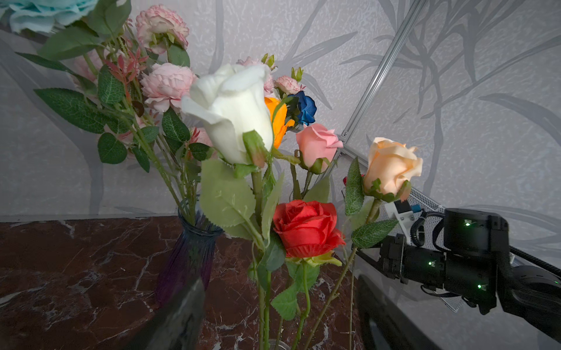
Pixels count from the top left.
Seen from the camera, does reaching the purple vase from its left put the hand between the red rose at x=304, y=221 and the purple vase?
No.
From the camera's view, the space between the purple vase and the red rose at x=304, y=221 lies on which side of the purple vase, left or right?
Right.
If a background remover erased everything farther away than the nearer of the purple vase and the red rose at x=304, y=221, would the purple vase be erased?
Yes.
